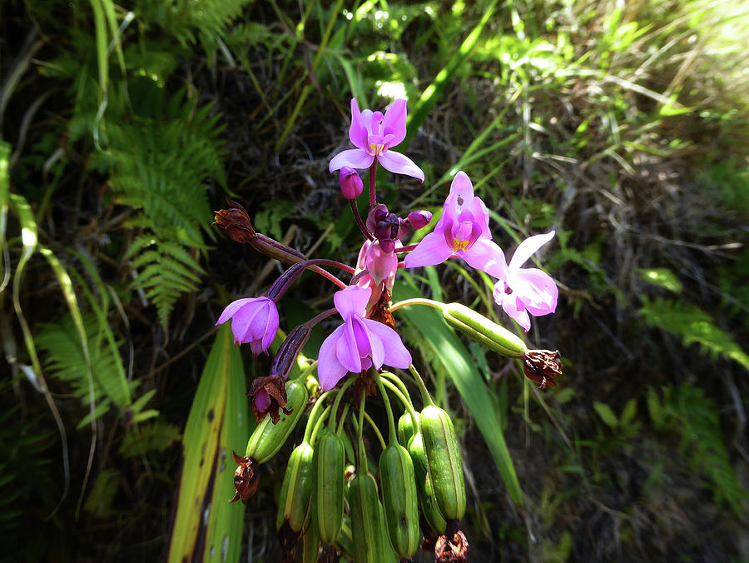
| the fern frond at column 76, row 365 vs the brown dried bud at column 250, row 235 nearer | the brown dried bud |
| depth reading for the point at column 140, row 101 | 30 cm |
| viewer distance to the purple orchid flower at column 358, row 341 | 15 cm |
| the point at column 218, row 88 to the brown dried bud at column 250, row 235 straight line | 22 cm |
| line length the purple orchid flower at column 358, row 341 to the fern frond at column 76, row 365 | 19 cm |
